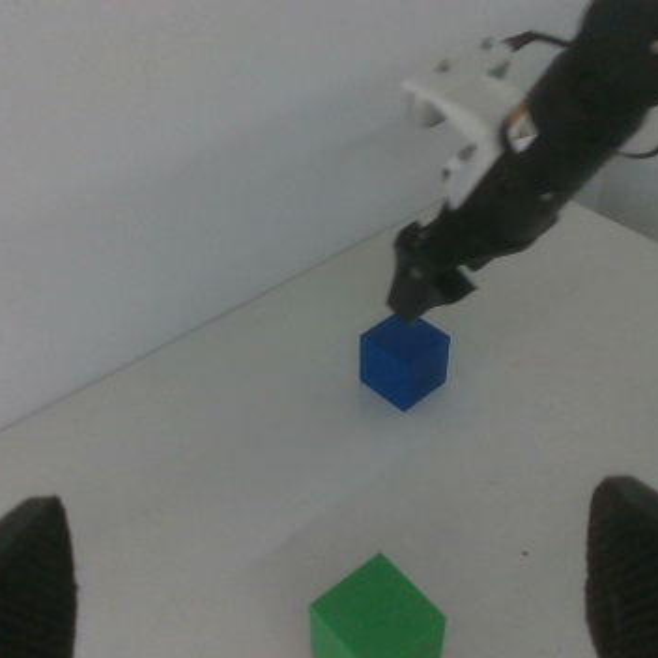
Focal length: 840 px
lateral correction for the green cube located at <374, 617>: Right.
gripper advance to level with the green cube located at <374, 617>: 24.9 centimeters.
